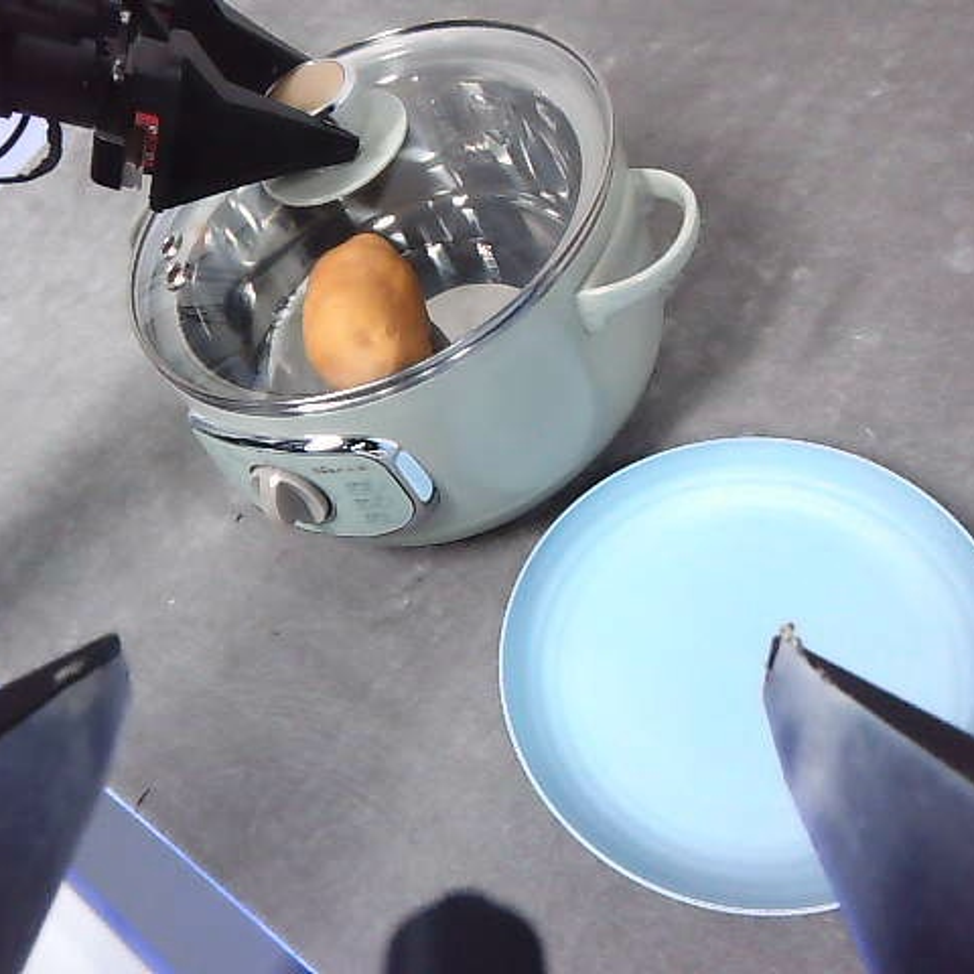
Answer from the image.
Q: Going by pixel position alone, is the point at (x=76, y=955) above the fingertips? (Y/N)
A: N
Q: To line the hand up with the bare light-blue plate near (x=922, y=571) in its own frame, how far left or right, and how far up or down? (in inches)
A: 7.7 right, 3.9 down
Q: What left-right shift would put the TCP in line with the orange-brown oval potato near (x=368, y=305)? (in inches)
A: 1.5 left
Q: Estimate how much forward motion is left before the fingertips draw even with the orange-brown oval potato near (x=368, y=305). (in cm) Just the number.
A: 32.6
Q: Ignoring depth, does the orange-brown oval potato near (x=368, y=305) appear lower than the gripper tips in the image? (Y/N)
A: N
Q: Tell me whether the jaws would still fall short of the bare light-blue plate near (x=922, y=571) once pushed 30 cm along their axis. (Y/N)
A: N
